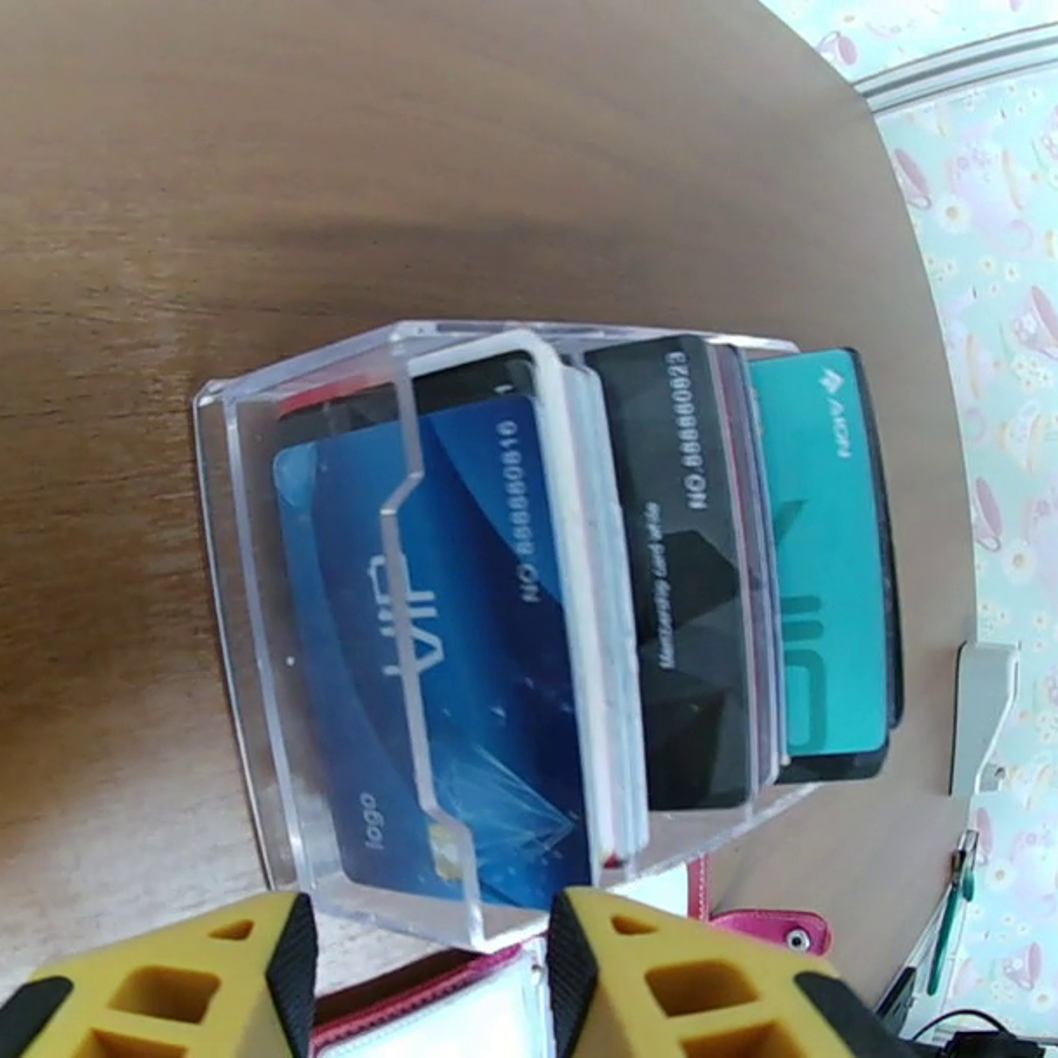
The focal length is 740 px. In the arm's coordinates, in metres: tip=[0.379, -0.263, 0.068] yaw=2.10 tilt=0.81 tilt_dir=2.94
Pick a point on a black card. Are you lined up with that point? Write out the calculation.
Black card: pixel (684, 592)
Spot straight below the gripper: (309, 826)
Gap right in the image ≈ 0.041 m
Gap up in the image ≈ 0.043 m
Image right, in the arm's axes = (cos(yaw), sin(yaw)) = (cos(2.10), sin(2.10)) = (-0.505, 0.863)
Image up, in the arm's axes = (-sin(yaw), cos(yaw)) = (-0.863, -0.505)
Move = gap right · image right + gap up · image up = 0.041 · (-0.505, 0.863) + 0.043 · (-0.863, -0.505) = (-0.058, 0.014) m
New position = tip + move = (0.379, -0.263) + (-0.058, 0.014) = (0.321, -0.249) m
Distance to move = √((-0.058)² + 0.014²) = 0.060 m
Lined up (within 0.02 m)? 0.060 ≥ 0.02, so no
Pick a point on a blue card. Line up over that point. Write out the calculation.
Blue card: pixel (458, 662)
Spot straight below the gripper: (309, 826)
Gap right in the image ≈ 0.010 m
Gap up in the image ≈ 0.033 m
Image right, in the arm's axes = (cos(yaw), sin(yaw)) = (cos(2.10), sin(2.10)) = (-0.505, 0.863)
Image up, in the arm's axes = (-sin(yaw), cos(yaw)) = (-0.863, -0.505)
Move = gap right · image right + gap up · image up = 0.010 · (-0.505, 0.863) + 0.033 · (-0.863, -0.505) = (-0.034, -0.008) m
New position = tip + move = (0.379, -0.263) + (-0.034, -0.008) = (0.345, -0.271) m
Distance to move = √((-0.034)² + (-0.008)²) = 0.035 m
Already lined up (within 0.02 m)? 0.035 ≥ 0.02, so no
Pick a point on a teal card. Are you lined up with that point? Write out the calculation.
Teal card: pixel (823, 575)
Spot straight below the gripper: (309, 826)
Gap right in the image ≈ 0.081 m
Gap up in the image ≈ 0.047 m
Image right, in the arm's axes = (cos(yaw), sin(yaw)) = (cos(2.10), sin(2.10)) = (-0.505, 0.863)
Image up, in the arm's axes = (-sin(yaw), cos(yaw)) = (-0.863, -0.505)
Move = gap right · image right + gap up · image up = 0.081 · (-0.505, 0.863) + 0.047 · (-0.863, -0.505) = (-0.081, 0.046) m
New position = tip + move = (0.379, -0.263) + (-0.081, 0.046) = (0.298, -0.217) m
Distance to move = √((-0.081)² + 0.046²) = 0.093 m
Lined up (within 0.02 m)? 0.093 ≥ 0.02, so no
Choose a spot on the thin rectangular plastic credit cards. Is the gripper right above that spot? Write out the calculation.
Thin rectangular plastic credit cards: pixel (571, 731)
Spot straight below the gripper: (309, 826)
Gap right in the image ≈ 0.020 m
Gap up in the image ≈ 0.023 m
Image right, in the arm's axes = (cos(yaw), sin(yaw)) = (cos(2.10), sin(2.10)) = (-0.505, 0.863)
Image up, in the arm's axes = (-sin(yaw), cos(yaw)) = (-0.863, -0.505)
Move = gap right · image right + gap up · image up = 0.020 · (-0.505, 0.863) + 0.023 · (-0.863, -0.505) = (-0.030, 0.006) m
New position = tip + move = (0.379, -0.263) + (-0.030, 0.006) = (0.349, -0.257) m
Distance to move = √((-0.030)² + 0.006²) = 0.031 m
Lined up (within 0.02 m)? 0.031 ≥ 0.02, so no
